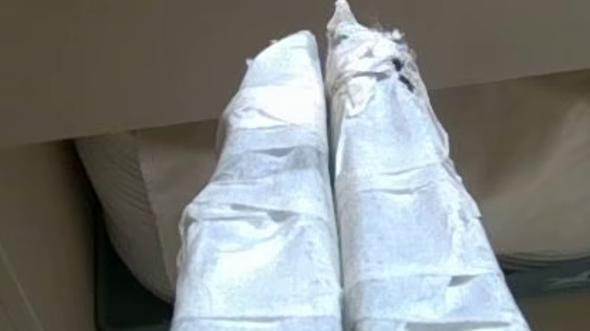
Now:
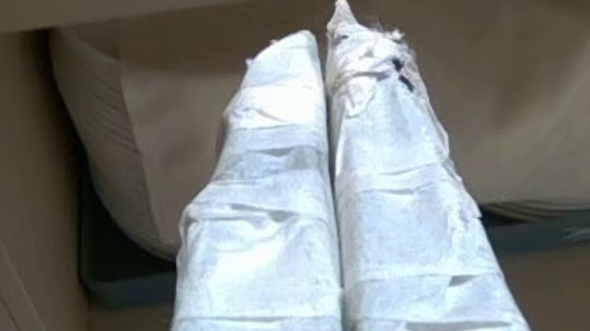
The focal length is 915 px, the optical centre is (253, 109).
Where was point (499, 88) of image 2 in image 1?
[486, 158]
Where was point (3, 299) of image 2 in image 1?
out of view
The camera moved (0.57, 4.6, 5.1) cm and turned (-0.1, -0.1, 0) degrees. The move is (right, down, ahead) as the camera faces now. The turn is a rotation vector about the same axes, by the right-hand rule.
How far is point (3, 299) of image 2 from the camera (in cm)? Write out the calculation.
In image 1: out of view, so can't triangulate
Estimated depth: about 52.3 cm
